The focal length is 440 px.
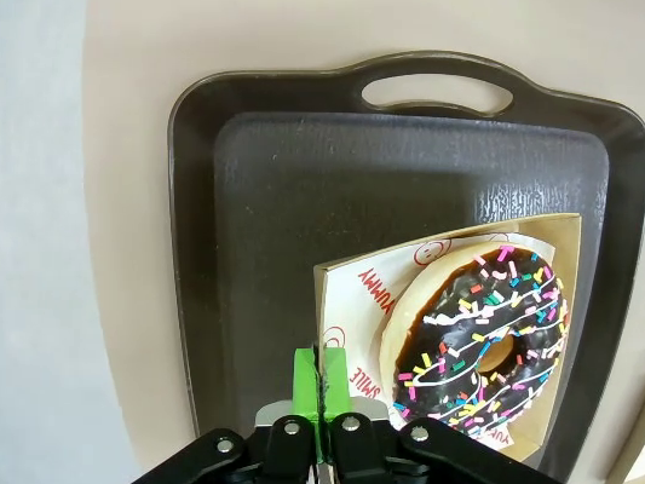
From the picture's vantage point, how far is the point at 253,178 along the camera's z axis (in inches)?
9.79

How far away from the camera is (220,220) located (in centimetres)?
25.5

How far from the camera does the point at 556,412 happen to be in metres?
0.291

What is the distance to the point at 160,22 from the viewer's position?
22.8 centimetres

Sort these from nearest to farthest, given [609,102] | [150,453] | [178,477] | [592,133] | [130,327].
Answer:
[178,477] < [609,102] < [592,133] < [130,327] < [150,453]

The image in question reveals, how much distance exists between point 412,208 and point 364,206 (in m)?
0.028

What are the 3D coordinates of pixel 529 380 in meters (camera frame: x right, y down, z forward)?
(0.090, 0.061, 0.170)

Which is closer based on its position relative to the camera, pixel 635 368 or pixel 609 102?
pixel 609 102

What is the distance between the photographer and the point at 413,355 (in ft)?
0.507

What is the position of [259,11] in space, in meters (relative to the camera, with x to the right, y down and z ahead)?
(-0.037, -0.133, 0.227)

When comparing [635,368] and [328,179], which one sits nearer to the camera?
[328,179]

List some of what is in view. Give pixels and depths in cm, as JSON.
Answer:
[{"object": "cardboard box", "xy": [346, 304], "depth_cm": 15.2}, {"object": "dark purple sprinkled donut", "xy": [481, 335], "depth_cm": 15.7}]

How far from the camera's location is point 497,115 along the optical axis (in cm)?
23.3

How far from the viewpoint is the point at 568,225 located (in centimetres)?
17.2

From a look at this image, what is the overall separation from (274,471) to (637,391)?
0.358 metres

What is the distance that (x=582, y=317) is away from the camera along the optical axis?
270 millimetres

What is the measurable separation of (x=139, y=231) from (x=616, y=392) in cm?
38.4

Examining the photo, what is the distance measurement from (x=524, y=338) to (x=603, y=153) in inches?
6.25
